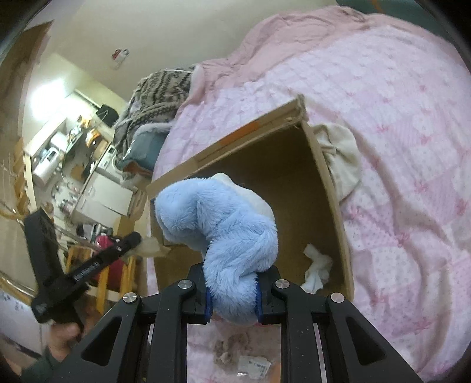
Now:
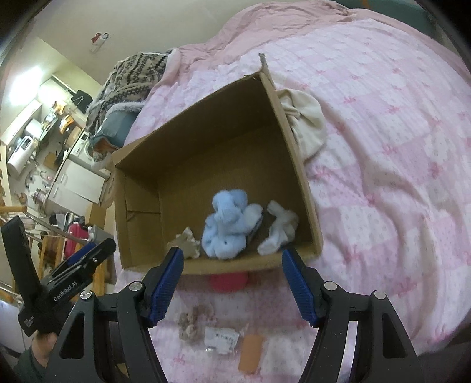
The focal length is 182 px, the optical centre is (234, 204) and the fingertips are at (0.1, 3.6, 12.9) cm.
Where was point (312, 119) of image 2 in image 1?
[348, 155]
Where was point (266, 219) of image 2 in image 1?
[303, 263]
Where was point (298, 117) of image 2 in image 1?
[334, 153]
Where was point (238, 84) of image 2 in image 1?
[280, 131]
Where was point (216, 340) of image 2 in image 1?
[249, 367]
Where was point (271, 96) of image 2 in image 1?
[311, 143]
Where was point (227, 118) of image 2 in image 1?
[266, 160]
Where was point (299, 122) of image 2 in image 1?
[335, 159]
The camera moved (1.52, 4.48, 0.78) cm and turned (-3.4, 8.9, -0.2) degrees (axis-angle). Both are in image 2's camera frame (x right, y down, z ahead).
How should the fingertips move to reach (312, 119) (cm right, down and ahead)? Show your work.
In image 1: (348, 155)
Lens distortion: too large to triangulate
Estimated depth ≈ 25.0 cm
Right of the camera ≈ 12.7 cm
Down from the camera ≈ -13.6 cm
Offset = (right, down, depth) - fingertips = (12.7, -13.6, 25.0) - (0.1, 3.6, 12.9) = (12.6, -17.2, 12.1) cm
Would closing now pinch that exact spot? no
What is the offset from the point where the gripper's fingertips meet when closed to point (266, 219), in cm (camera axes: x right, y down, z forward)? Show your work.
In image 1: (303, 263)
Lens distortion: too large to triangulate
Estimated depth ≈ 24.0 cm
Right of the camera ≈ 4.4 cm
Down from the camera ≈ 2.0 cm
Offset = (right, down, depth) - fingertips = (4.4, 2.0, 24.0) - (0.1, 3.6, 12.9) = (4.3, -1.6, 11.1) cm
Would closing now pinch that exact spot? no
